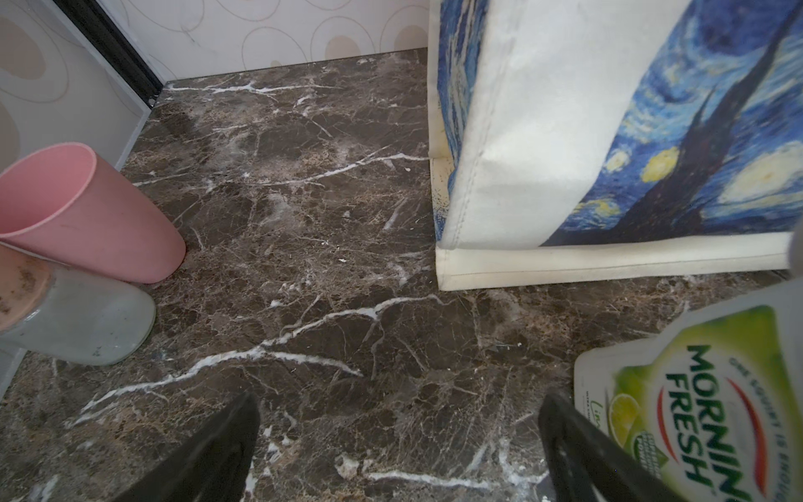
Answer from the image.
Say whether the pink cup is less than 10cm from the pincer tips. (Y/N)
N
